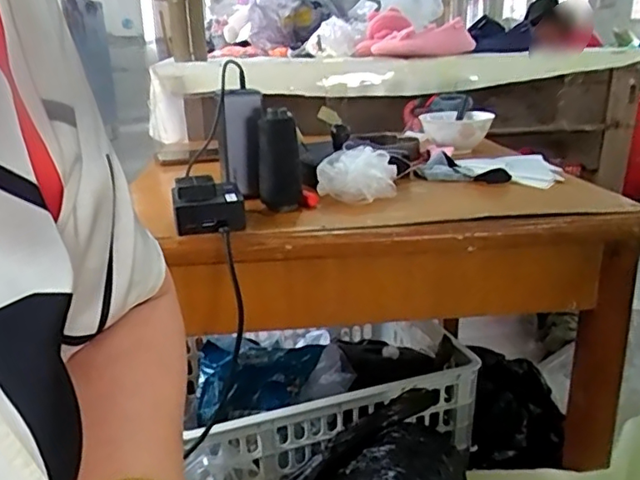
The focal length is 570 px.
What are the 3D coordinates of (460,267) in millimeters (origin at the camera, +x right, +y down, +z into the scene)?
(152, 30, 619)

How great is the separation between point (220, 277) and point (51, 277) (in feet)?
1.284

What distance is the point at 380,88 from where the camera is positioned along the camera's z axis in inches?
47.56

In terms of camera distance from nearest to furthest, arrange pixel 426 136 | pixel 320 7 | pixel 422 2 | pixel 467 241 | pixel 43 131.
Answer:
pixel 43 131, pixel 467 241, pixel 426 136, pixel 320 7, pixel 422 2

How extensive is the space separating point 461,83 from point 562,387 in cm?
65.8

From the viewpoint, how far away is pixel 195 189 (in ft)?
1.961

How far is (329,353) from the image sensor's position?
96.4 cm

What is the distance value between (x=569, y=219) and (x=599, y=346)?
0.192m

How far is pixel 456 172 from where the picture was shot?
78.4 cm

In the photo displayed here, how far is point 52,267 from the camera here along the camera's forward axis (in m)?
0.210

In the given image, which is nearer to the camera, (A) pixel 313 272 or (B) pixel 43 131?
(B) pixel 43 131

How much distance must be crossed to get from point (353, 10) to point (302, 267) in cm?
151.4

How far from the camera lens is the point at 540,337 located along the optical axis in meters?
1.381

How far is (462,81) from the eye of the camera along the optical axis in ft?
4.090

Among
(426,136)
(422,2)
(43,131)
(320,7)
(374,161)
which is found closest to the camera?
(43,131)

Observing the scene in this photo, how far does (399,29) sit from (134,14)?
56.7cm

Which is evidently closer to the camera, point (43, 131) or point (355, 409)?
point (43, 131)

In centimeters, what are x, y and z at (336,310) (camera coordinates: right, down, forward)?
(1.8, 7.7, 62.5)

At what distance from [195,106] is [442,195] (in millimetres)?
601

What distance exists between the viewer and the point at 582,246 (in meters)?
0.613

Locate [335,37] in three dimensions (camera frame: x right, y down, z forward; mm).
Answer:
(36, -472, 1333)

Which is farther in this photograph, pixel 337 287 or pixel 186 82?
pixel 186 82

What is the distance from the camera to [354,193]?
669mm
